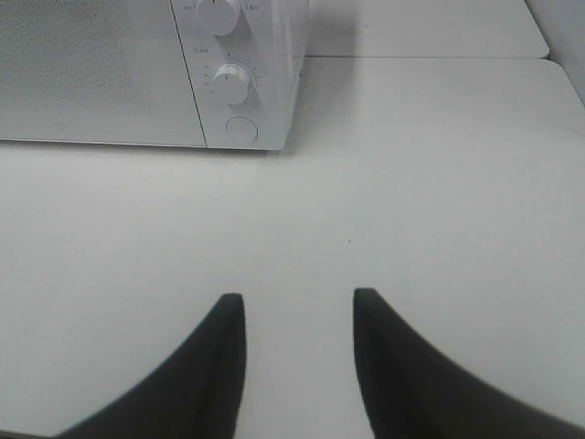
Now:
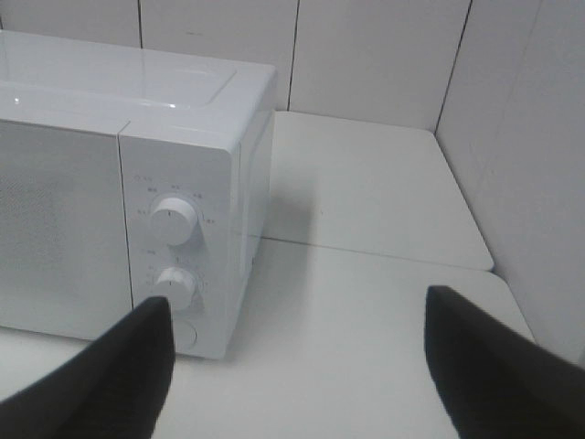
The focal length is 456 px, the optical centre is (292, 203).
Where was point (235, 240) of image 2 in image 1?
[279, 33]
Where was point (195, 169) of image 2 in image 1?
out of view
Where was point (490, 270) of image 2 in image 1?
[545, 57]
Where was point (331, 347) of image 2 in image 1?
[381, 138]
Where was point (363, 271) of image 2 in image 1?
[411, 73]
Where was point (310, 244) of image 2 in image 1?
[356, 56]
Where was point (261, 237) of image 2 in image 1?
[306, 55]
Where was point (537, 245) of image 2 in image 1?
out of view
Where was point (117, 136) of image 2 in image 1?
out of view
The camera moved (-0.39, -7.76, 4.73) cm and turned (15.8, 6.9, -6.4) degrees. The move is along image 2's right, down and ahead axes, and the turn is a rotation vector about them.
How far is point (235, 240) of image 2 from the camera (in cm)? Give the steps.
In image 1: (279, 33)
Lens distortion: small
With the camera's turn undone = (279, 33) rotated by (-15.8, -6.9, 6.4) degrees = (237, 162)
Disparity in y = 162 - 240 = -78 px
Pixels from centre = 162 - 203 = -41 px
Depth = (focal length × move down - pixels from centre × move ahead) / disparity = (456 × (-7.76) - (-41) × 4.73) / (-78) = (-3538.56 - (-193.93)) / (-78) = -3344.63 / (-78) = 42.9 cm
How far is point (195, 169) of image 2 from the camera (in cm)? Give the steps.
In image 1: out of view, so can't triangulate
Depth by eye ≈ 36.0 cm
